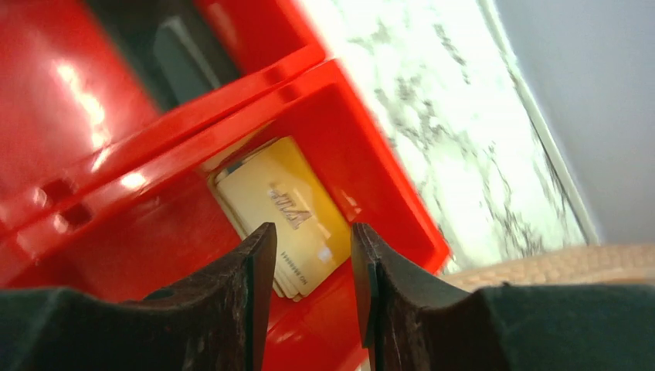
<question>For alignment with the tan-gold credit card seen at (271, 191), would you move the gripper left or right?
a: right b: left</question>
<answer>b</answer>
<question>Give the along-axis distance from the fingertip plane to the tan-gold credit card seen at (271, 191).
a: 1.3cm b: 9.4cm c: 2.5cm d: 4.8cm</question>
<answer>d</answer>
